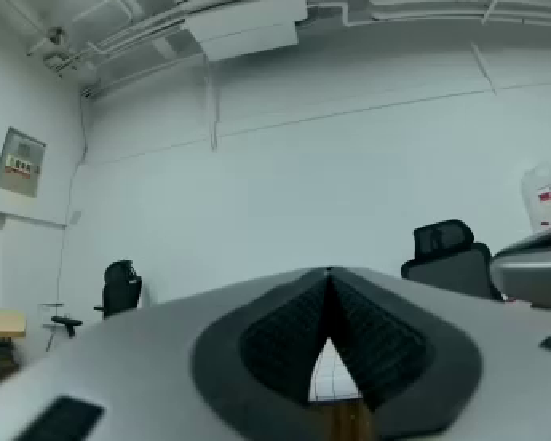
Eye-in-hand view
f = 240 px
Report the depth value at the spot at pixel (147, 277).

1.90 meters

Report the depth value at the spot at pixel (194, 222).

1.77 meters

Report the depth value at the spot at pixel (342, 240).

1.44 meters

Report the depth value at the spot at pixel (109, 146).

2.12 meters

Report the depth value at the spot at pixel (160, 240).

1.86 meters

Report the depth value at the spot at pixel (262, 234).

1.60 meters

